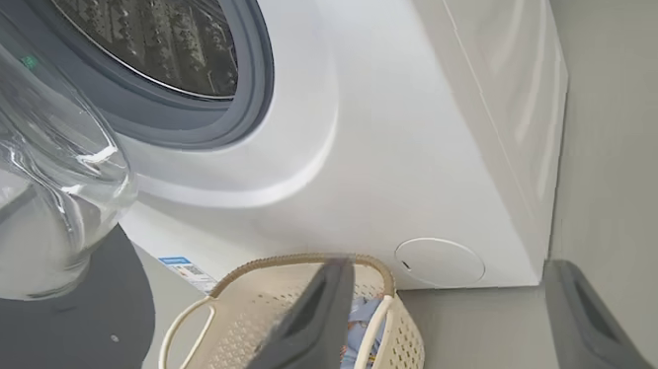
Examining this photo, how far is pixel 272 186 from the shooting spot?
0.593 m

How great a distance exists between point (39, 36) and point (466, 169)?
483 mm

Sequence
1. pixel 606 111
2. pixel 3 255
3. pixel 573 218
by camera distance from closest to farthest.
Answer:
pixel 3 255 < pixel 573 218 < pixel 606 111

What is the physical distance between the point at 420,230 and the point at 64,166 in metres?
0.323

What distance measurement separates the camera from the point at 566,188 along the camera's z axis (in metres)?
0.643

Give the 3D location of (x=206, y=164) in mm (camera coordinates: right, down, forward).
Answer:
(-139, -22, 615)

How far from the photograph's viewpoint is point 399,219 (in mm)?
526

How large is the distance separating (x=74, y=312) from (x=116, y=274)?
0.272 feet

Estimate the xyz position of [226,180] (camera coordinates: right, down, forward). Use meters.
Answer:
(-0.119, -0.003, 0.620)

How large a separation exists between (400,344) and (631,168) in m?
0.402

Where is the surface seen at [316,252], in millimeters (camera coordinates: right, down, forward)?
(-16, 88, 640)

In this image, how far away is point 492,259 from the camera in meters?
0.524

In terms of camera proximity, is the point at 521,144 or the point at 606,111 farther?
the point at 606,111

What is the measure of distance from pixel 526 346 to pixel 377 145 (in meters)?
0.291

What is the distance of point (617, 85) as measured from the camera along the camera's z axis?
28.90 inches

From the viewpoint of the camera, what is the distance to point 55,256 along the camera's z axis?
0.406m

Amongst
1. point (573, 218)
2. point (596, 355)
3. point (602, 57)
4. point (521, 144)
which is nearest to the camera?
point (596, 355)

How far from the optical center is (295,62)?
451 millimetres

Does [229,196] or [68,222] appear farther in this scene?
[229,196]

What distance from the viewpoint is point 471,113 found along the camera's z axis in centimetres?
41.3

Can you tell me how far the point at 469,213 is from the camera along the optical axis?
481mm

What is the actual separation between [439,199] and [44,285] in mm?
330
